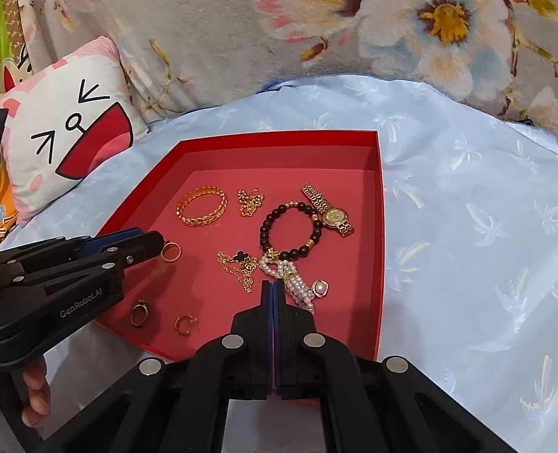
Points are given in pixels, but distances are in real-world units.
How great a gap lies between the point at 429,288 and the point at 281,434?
143 millimetres

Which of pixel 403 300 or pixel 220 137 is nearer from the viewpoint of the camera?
pixel 403 300

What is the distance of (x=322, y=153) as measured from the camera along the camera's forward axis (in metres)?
0.279

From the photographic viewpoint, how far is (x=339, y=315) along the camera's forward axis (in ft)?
0.566

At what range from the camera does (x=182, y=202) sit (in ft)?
0.946

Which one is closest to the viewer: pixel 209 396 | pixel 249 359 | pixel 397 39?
pixel 209 396

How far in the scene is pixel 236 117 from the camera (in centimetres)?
39.4

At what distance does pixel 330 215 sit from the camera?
232mm

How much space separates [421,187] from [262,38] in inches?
12.40

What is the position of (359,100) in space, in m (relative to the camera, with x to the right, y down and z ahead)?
(0.111, -0.173, 0.321)

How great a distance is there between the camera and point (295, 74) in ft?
1.213

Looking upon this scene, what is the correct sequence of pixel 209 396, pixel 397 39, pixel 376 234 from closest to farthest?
pixel 209 396 → pixel 376 234 → pixel 397 39

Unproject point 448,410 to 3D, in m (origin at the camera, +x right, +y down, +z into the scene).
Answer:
(0.044, 0.047, 0.044)

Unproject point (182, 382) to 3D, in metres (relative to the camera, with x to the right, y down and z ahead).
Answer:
(-0.028, 0.047, 0.065)

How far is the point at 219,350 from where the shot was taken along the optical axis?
0.236 feet

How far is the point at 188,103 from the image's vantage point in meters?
0.481

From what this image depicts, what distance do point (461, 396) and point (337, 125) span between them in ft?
1.003

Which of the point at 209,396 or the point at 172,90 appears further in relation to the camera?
the point at 172,90

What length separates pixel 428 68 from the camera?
268mm

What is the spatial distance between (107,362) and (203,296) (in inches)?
4.20

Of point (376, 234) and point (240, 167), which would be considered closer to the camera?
point (376, 234)

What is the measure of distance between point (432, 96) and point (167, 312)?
389mm

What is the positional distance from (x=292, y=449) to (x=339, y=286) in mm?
120
